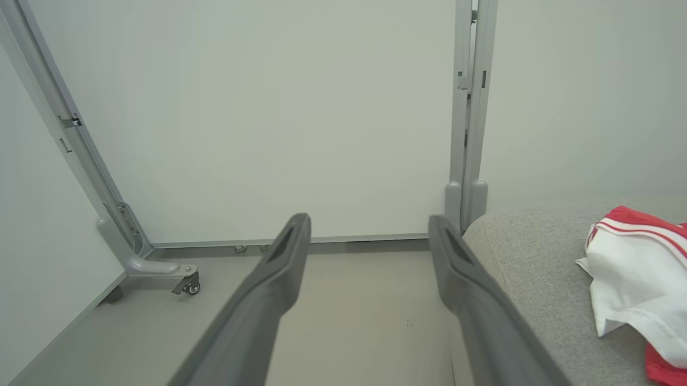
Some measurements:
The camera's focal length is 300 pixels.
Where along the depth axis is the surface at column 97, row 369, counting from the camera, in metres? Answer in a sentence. Measured from the camera, the surface at column 97, row 369 is 0.689 metres away.
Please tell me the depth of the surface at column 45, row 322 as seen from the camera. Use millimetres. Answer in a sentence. From where the picture was taken, the surface at column 45, row 322 is about 648 millimetres away.
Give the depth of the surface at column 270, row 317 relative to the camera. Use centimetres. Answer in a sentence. Looking through the camera, the surface at column 270, row 317 is about 7.6 centimetres away.
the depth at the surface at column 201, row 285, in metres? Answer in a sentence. In this image, the depth of the surface at column 201, row 285 is roughly 0.891 metres.
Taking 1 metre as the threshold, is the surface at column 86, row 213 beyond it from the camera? no
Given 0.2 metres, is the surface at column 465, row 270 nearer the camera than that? yes
